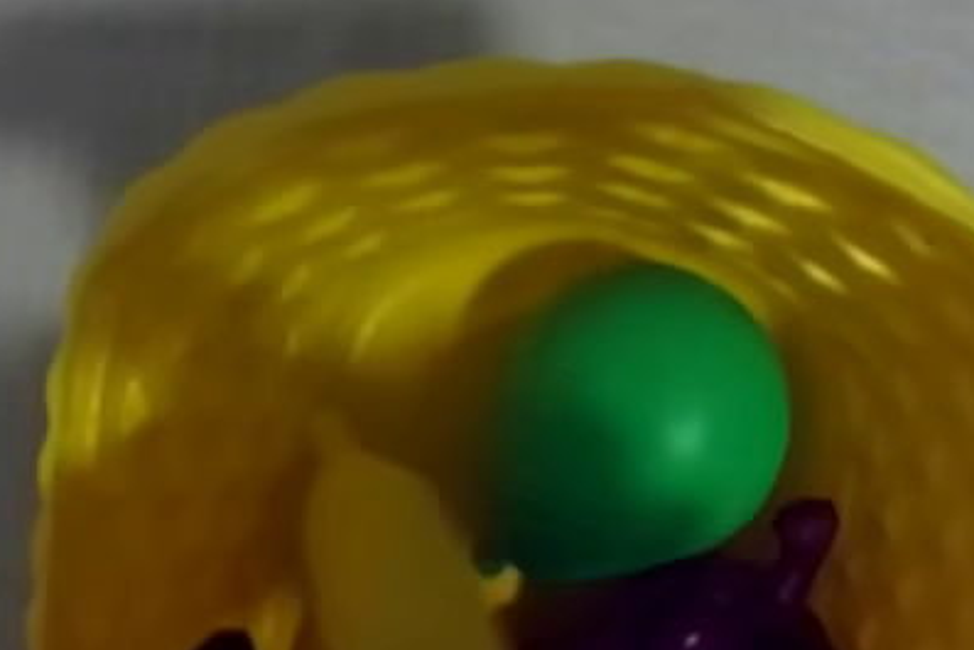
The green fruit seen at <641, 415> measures 67 mm across.
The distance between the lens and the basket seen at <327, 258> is 207 mm.
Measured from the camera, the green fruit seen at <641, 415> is 204 mm away.
